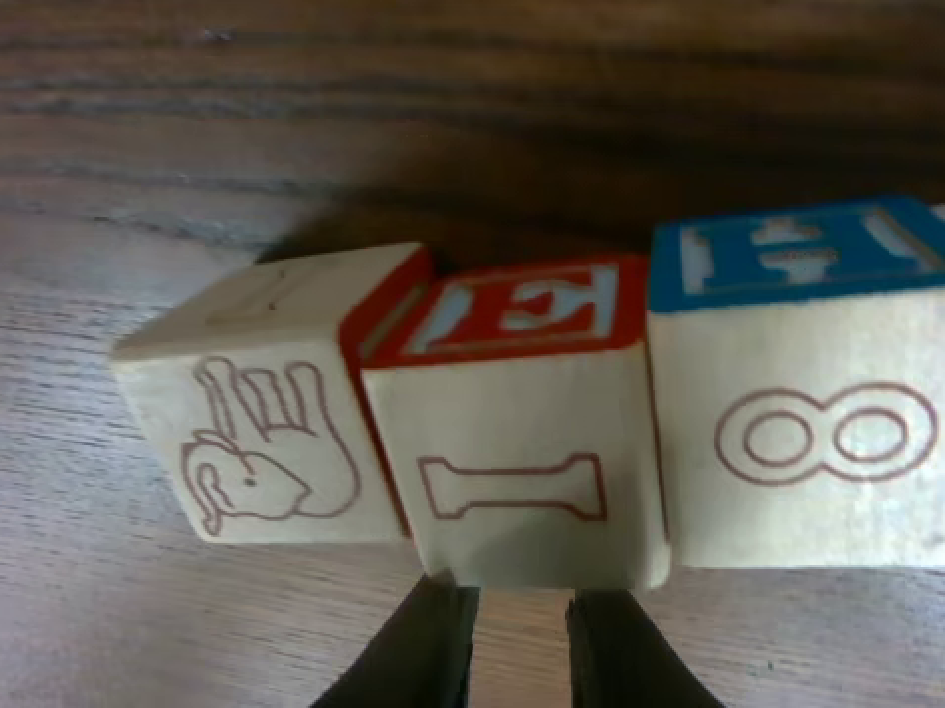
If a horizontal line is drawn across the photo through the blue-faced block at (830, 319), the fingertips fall below it.
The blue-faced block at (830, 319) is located 61 mm from the end effector's fingertips.
